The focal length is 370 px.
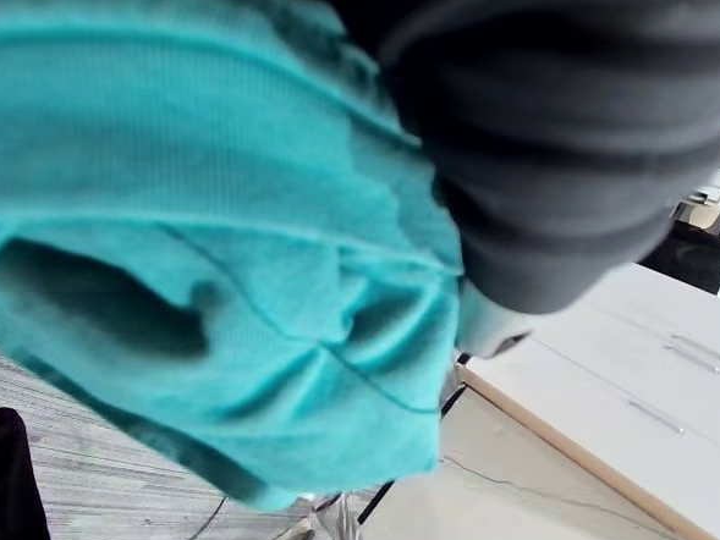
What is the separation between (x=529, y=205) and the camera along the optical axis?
0.199 feet

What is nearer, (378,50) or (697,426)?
(378,50)

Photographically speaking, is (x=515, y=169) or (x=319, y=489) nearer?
(x=515, y=169)

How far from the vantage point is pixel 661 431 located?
1.477 meters

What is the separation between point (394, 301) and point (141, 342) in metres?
0.047

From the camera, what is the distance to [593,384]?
1702 mm

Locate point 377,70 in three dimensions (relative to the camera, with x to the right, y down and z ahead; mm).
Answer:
(3, -34, 65)

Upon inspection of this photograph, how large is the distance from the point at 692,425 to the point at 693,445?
0.262 ft

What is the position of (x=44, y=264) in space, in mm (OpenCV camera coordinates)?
(-52, -1, 64)

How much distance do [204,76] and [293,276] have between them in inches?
1.34

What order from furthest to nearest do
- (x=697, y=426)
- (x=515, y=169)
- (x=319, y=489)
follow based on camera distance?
(x=697, y=426), (x=319, y=489), (x=515, y=169)

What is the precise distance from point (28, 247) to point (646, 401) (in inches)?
81.97

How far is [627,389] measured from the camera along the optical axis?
163.2 centimetres

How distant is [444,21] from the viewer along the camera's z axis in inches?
2.05

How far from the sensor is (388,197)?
7.0 cm

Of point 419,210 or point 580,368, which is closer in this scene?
point 419,210

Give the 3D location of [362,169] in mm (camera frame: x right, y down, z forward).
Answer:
(0, -18, 68)

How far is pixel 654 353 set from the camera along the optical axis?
1676 millimetres

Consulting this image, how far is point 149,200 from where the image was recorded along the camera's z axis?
2.44 inches

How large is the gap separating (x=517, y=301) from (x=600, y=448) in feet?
6.285

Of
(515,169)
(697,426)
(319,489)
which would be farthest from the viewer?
(697,426)

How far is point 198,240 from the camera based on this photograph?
0.065 meters

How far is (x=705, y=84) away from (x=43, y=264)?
0.330ft
